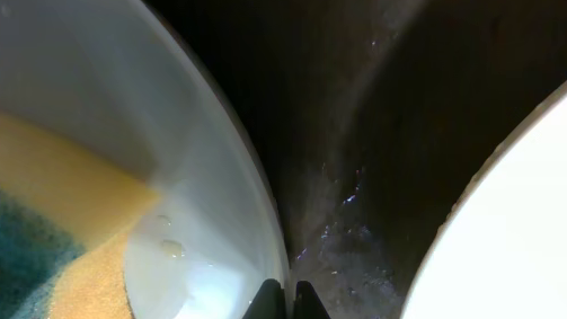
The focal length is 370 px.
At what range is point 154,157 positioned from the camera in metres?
0.101

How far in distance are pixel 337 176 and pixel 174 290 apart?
0.063 metres

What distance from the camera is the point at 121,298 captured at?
0.370 ft

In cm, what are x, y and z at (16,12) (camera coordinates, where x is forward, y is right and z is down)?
(9.2, -6.7, -3.7)

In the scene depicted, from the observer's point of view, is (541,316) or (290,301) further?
(290,301)

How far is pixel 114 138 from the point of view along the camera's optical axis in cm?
10.1

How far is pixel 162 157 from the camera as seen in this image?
100mm

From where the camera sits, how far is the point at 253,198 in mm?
99

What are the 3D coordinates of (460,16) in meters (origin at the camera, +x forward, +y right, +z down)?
(0.071, 0.035, -0.028)

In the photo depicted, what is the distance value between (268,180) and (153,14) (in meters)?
0.049

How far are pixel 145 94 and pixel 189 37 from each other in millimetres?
19

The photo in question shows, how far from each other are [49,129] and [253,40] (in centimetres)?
6.5

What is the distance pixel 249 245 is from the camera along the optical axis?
4.09 inches

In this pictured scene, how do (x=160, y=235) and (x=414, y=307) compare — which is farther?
(x=160, y=235)

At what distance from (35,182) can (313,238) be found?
73mm

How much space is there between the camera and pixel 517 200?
6.9 cm

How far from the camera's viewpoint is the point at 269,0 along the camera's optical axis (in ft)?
0.256

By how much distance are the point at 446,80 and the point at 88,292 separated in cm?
11.1

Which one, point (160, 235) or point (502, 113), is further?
point (160, 235)

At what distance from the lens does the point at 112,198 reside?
3.92 inches

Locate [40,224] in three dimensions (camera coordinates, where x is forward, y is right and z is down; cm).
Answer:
(9.0, -6.0, 1.6)
